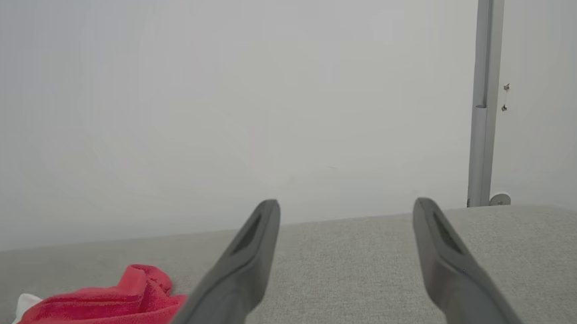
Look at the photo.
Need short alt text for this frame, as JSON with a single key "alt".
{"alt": "Two dark gripper fingers over a grey fabric-like surface, with bright red cloth at one side and a pale wall behind"}
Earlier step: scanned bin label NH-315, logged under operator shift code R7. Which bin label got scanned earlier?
NH-315
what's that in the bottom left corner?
It's a crumpled piece of red cloth with a bit of white beside it.
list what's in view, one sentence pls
There's a red cloth with something white next to it, a grey textured surface, a pale wall, an upright grey metal post, a small round pale fitting at its base and two gripper fingers.
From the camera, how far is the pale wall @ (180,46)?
Somewhere near 54.7 cm.
